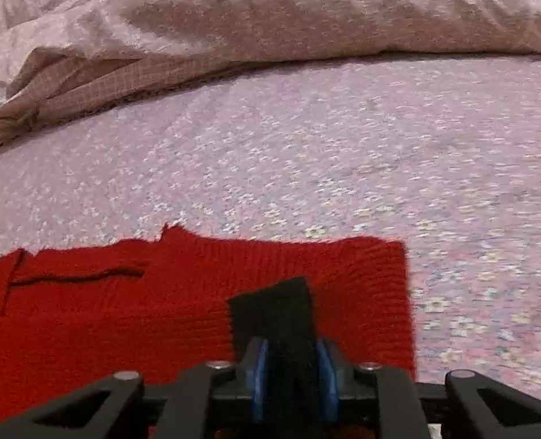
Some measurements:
Along the viewing direction, how far away is the bunched pink duvet near (285, 8)? Answer in m. Use a full sentence. The range from the camera to the bunched pink duvet near (285, 8) is 0.507 m.
The point at (186, 336) is how far from the bunched pink duvet near (285, 8)? Answer in m. Use a full sentence. From the bunched pink duvet near (285, 8) to the point at (186, 336) it is 0.463 m.
Pick the farther one: the point at (420, 100) or the point at (122, 401). Use a full sentence. Of the point at (420, 100) and the point at (122, 401), the camera is farther from the point at (420, 100).
In this image, which is closer: the point at (332, 30) or the point at (186, 336)? Use a full sentence. Between the point at (332, 30) and the point at (186, 336), the lens is nearest to the point at (186, 336).
hey which is further back, the point at (422, 34) or the point at (204, 223)
Use a full sentence. Of the point at (422, 34) and the point at (204, 223), the one with the larger depth is the point at (422, 34).
How far apart are the point at (422, 34) and the point at (332, 30) in real space, point to point? Answer in m. Use a full sentence. The estimated distance from the point at (332, 30) to the point at (422, 34) is 0.123 m.
